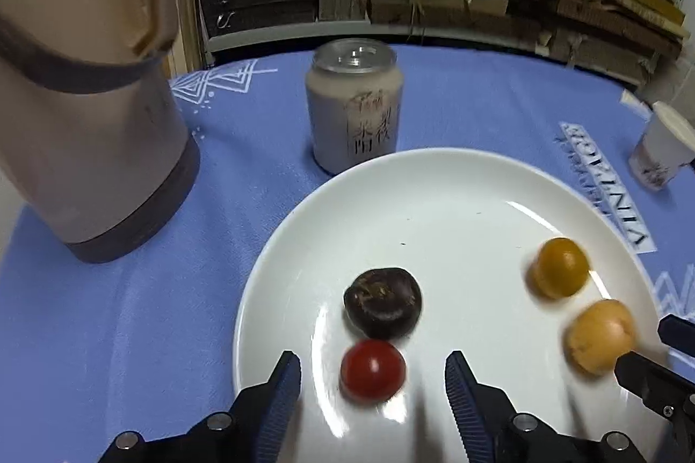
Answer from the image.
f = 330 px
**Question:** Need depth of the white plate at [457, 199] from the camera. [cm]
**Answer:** Around 21.5 centimeters

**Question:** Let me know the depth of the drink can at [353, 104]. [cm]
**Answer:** Around 17.8 centimeters

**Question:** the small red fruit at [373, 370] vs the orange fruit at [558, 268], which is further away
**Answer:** The orange fruit

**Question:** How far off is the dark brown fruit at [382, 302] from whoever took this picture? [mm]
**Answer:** Around 160 millimeters

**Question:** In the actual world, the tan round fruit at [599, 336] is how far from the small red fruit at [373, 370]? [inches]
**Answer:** Around 4.8 inches

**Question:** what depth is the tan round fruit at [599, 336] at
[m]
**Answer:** Around 0.147 meters

